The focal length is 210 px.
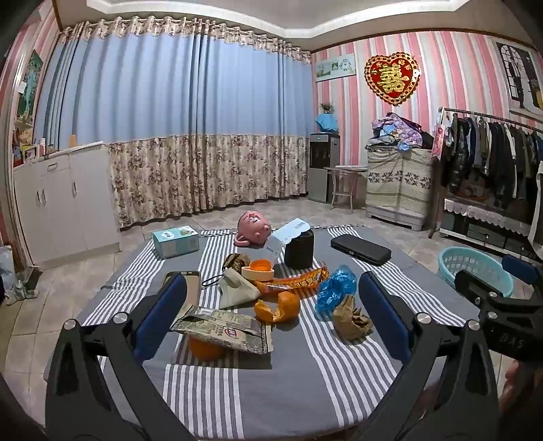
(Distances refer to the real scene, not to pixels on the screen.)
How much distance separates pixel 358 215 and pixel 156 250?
2389 millimetres

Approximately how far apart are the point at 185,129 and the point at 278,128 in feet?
4.42

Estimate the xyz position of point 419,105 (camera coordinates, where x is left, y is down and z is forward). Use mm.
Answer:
(-1832, -1360, 1838)

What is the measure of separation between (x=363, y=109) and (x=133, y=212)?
3.24 meters

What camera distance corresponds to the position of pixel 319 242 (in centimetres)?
55.8

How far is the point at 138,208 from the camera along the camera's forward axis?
200.7cm

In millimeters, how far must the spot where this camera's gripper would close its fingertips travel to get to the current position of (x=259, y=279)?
242

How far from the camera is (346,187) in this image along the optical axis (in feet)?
9.36

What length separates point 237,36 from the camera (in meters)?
2.08

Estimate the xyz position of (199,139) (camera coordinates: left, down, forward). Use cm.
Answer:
(84.2, -88.3, 223.5)

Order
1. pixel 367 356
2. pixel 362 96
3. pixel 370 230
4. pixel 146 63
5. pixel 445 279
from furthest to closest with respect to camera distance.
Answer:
1. pixel 362 96
2. pixel 146 63
3. pixel 370 230
4. pixel 445 279
5. pixel 367 356

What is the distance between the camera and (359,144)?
8.890 feet

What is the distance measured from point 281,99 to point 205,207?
188.8 centimetres

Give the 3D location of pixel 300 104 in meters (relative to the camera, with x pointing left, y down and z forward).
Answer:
(-0.466, -1.756, 2.971)

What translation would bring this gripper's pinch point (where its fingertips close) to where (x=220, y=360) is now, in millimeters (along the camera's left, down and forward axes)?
(62, 144, 77)

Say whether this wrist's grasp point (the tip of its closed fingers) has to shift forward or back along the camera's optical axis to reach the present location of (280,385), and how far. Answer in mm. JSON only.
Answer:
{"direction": "forward", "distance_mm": 39}

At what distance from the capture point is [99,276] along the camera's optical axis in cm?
106.9

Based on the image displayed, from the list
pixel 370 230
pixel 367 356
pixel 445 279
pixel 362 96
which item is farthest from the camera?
pixel 362 96

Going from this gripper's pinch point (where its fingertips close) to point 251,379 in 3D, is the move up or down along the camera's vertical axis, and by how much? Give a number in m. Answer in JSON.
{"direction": "down", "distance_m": 0.142}

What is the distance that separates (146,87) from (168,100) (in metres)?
0.32

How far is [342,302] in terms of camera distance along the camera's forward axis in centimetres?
26.4

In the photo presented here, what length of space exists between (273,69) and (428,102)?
219.6cm

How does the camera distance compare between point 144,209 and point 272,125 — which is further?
point 272,125

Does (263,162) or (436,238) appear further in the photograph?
(263,162)

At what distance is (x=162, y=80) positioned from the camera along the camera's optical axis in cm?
176.1

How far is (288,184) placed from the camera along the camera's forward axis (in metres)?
3.18
